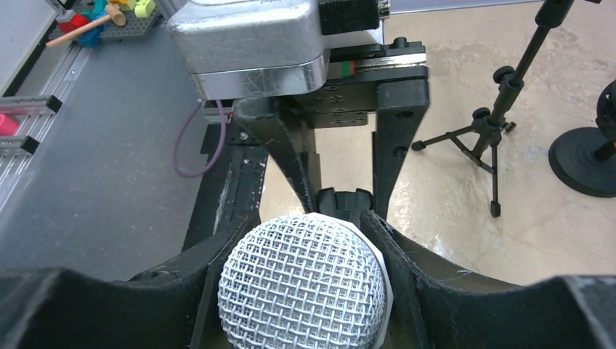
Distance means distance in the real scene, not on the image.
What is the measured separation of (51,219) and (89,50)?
462mm

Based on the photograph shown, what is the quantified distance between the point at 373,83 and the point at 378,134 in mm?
27

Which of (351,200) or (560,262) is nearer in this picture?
(351,200)

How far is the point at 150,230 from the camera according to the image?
51.4 cm

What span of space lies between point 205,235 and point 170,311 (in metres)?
0.479

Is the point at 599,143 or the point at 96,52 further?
the point at 96,52

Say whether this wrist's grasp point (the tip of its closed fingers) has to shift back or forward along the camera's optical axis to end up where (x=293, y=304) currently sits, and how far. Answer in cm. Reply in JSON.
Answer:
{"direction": "back", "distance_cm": 6.9}

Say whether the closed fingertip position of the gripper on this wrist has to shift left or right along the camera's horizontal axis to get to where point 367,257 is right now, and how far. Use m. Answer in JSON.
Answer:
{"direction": "right", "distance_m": 0.017}

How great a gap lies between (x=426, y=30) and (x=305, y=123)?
1.890 ft

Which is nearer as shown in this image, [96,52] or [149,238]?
[149,238]

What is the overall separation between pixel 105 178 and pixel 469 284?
66.4cm

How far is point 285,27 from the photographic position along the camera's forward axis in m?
0.080

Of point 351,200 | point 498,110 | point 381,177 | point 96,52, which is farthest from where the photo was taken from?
point 96,52

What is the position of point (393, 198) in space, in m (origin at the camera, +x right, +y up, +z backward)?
(0.120, -0.029, -0.477)

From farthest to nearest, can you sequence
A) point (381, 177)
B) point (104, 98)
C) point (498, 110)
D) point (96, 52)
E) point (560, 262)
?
point (96, 52) > point (104, 98) > point (560, 262) > point (498, 110) > point (381, 177)

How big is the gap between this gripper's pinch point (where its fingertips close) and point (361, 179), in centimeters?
36.2

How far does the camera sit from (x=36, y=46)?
6.980 ft

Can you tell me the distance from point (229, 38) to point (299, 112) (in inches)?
3.14

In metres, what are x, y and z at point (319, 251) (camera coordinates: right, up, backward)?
(0.002, -0.020, -0.087)

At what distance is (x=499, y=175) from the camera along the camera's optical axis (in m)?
0.465

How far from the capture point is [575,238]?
409 millimetres

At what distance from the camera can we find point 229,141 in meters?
0.571

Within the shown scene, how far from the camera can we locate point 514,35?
1.914 feet

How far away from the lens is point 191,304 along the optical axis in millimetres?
50

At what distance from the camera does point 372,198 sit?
0.205 m

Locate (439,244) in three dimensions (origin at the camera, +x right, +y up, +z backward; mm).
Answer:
(174, -91, -435)

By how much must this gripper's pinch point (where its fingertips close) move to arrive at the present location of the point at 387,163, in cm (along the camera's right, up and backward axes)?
(4.2, 3.4, -2.2)
